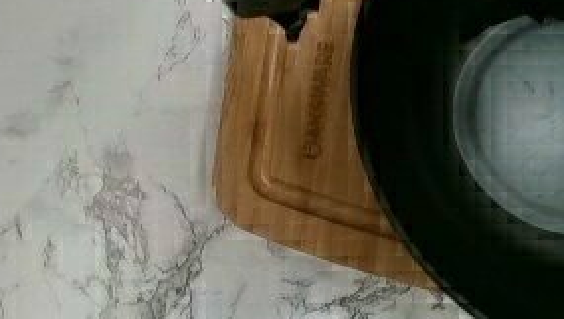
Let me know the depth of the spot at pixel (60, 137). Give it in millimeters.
About 286 mm.

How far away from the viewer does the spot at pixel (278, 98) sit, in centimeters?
It's roughly 25 cm from the lens.

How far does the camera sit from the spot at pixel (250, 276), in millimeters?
About 267 mm.

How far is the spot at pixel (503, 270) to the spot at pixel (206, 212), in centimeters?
~12 cm

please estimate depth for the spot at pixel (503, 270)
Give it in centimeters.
It's about 22 cm away.

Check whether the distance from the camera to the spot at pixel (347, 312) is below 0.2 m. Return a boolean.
false

